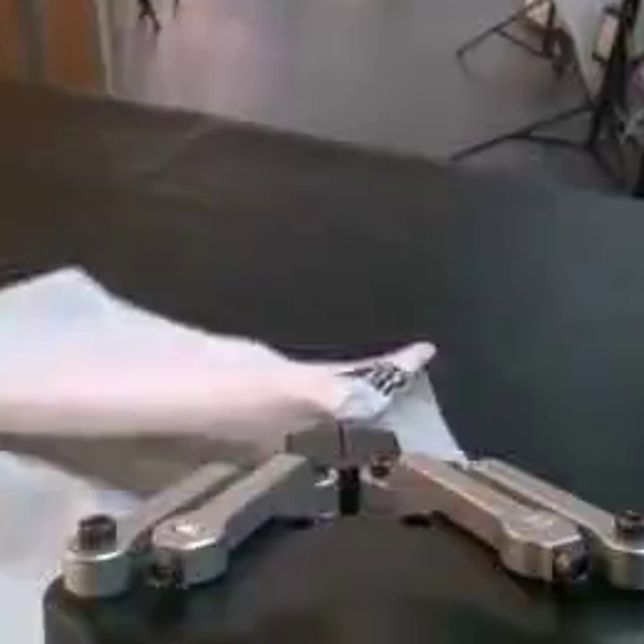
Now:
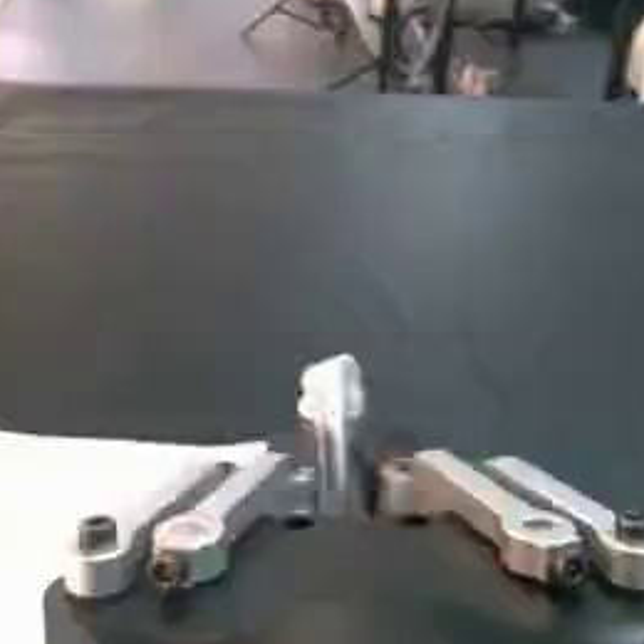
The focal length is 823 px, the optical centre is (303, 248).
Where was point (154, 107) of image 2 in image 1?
[350, 170]
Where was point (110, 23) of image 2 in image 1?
[328, 23]
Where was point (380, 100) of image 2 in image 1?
[592, 198]
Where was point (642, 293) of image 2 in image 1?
out of view
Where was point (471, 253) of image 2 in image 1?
out of view
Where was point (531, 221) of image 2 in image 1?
out of view
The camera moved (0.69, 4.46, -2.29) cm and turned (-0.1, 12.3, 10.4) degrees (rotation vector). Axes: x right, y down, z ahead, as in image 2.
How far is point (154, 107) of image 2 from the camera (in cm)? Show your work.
In image 1: (350, 170)
Lens distortion: small
Without the rotation = (350, 170) rotated by (0.1, -12.3, -10.4) degrees = (158, 176)
Disparity in y = 176 - 107 = 69 px
Pixels from centre = 176 - 248 = -72 px
Depth = (focal length * move down - pixels from centre * move ahead) / disparity = (823 * 4.46 - (-72) * (-2.29)) / 69 = (3670.58 - 164.88) / 69 = 3505.7 / 69 = 50.8 cm
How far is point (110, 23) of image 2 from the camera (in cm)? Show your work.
In image 1: (328, 23)
Lens distortion: small
Without the rotation = (328, 23) rotated by (0.1, -12.3, -10.4) degrees = (108, 32)
Disparity in y = 32 - 23 = 9 px, too small to triangulate
Depth: about 354.9 cm
